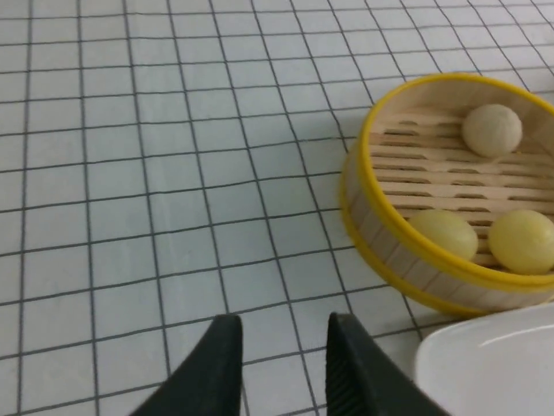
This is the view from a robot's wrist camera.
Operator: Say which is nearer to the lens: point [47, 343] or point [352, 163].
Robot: point [47, 343]
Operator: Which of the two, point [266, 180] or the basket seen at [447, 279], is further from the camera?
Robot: point [266, 180]
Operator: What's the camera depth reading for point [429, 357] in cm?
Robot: 37.7
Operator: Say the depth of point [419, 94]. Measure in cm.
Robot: 49.9
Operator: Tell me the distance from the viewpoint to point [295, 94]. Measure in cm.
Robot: 54.5
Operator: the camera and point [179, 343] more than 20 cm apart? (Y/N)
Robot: Y
